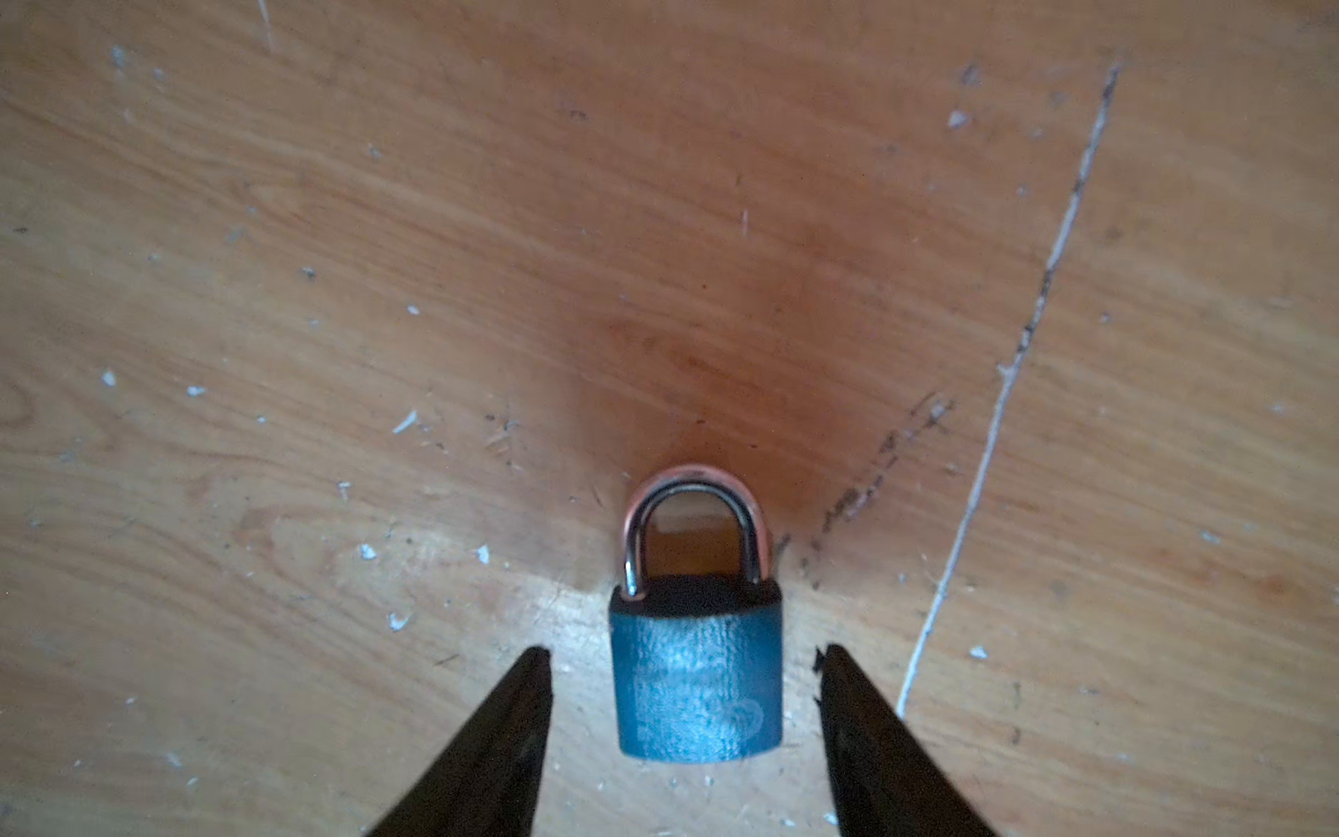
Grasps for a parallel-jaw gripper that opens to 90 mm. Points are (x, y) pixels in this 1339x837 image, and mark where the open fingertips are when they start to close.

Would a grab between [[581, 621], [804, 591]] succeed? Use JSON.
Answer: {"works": true}

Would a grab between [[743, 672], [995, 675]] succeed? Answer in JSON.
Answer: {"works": false, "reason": "finger_hits_object"}

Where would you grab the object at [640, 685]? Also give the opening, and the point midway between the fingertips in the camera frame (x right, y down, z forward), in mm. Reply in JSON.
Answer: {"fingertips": [[564, 607], [822, 598]], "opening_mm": 59, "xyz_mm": [3, 43, 107]}

